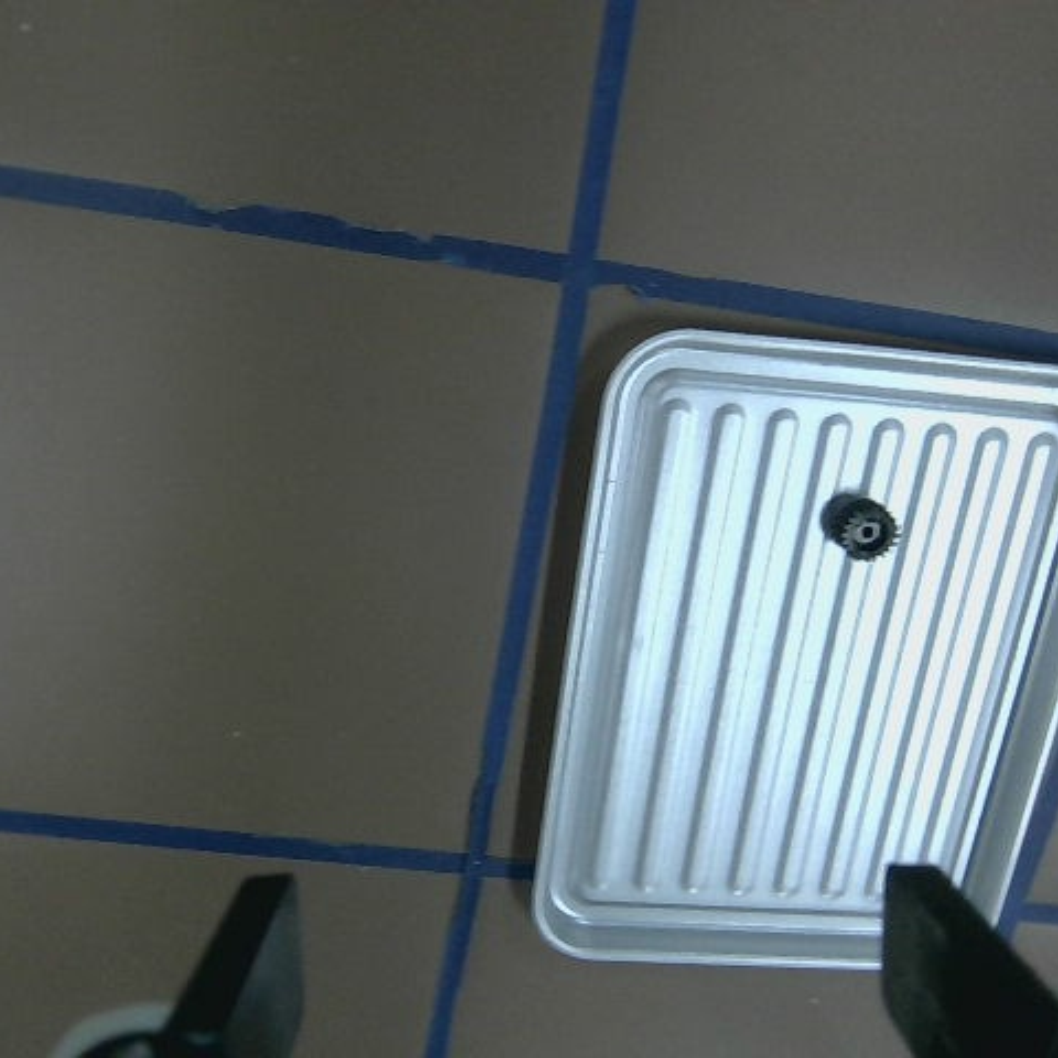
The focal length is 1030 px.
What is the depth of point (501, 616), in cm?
39.1
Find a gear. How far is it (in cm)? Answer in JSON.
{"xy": [860, 523], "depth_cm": 37.9}
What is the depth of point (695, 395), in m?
0.37
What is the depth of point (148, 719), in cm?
39.4
